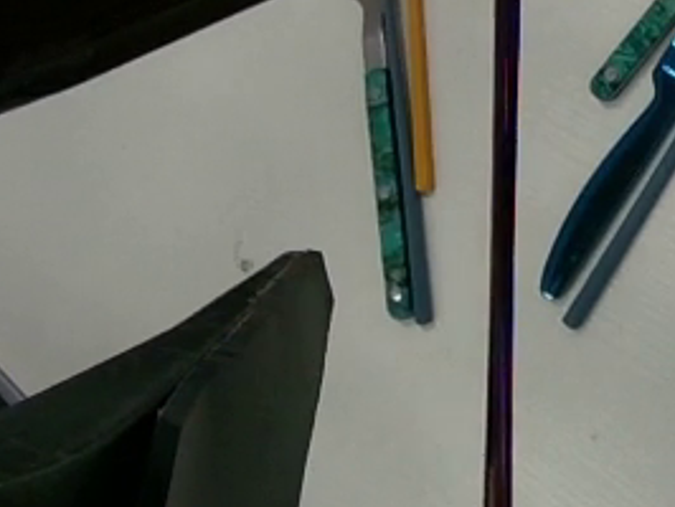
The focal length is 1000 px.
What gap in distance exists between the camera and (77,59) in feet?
0.344

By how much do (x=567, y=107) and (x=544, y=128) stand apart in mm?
13

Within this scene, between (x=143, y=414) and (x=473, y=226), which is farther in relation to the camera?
(x=473, y=226)

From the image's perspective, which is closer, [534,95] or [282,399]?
[282,399]

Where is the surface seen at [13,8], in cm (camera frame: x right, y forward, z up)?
(-3.1, 10.2, 2.4)

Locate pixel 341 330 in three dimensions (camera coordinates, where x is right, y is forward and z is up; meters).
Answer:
(0.003, 0.471, -0.035)

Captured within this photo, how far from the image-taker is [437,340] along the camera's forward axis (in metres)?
0.441

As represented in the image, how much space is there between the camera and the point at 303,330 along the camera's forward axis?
0.446 feet

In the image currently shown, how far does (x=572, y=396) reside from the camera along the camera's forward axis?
0.404m

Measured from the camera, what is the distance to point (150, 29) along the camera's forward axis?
0.353 ft

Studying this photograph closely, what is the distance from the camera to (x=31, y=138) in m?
0.603

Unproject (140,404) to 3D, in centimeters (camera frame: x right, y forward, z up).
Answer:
(-1.7, 9.3, -1.3)

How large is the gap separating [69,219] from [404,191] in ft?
0.713

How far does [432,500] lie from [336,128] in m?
0.175

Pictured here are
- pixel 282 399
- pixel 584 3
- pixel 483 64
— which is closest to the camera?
pixel 282 399

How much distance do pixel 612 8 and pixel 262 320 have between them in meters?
0.330

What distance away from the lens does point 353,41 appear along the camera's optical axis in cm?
47.8

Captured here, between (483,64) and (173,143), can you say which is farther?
(173,143)

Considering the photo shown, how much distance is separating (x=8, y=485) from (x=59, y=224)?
53.3 cm

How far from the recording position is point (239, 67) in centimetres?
51.7

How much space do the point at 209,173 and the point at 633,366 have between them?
0.240 metres

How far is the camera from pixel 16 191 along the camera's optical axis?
60.6 cm

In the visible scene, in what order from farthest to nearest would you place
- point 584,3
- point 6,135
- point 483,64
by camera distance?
point 6,135, point 483,64, point 584,3
